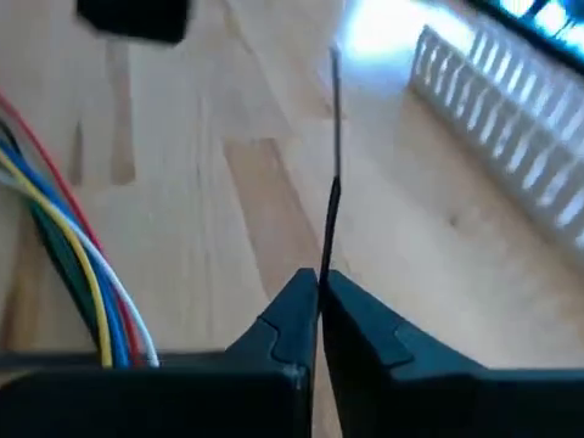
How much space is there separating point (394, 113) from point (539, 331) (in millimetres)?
165

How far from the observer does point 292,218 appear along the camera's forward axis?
7.15 inches

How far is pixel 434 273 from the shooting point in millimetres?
180

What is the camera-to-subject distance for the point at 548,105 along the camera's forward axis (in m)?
0.253

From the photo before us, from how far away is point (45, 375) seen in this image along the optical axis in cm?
3.3

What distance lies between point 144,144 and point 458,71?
0.206 m

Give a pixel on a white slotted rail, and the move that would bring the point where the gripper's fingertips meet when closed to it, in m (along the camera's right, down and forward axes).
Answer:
(538, 158), offset (0.126, -0.052, 0.107)

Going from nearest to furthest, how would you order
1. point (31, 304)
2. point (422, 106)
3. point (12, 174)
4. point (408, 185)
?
point (31, 304)
point (12, 174)
point (408, 185)
point (422, 106)

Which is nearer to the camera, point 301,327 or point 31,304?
point 301,327

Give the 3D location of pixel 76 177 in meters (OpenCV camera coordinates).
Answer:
(-0.093, -0.018, 0.168)

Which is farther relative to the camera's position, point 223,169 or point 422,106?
point 422,106

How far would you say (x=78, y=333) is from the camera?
124mm

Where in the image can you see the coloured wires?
(77, 243)

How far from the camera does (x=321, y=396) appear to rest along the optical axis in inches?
5.07

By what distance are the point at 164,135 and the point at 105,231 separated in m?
0.068

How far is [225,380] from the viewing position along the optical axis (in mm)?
34

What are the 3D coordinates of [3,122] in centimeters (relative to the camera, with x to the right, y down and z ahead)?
(-13.5, -4.5, 18.0)

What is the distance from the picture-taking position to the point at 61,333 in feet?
0.402

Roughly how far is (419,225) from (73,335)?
15.8 cm

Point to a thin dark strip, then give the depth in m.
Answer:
(335, 185), 0.198 m
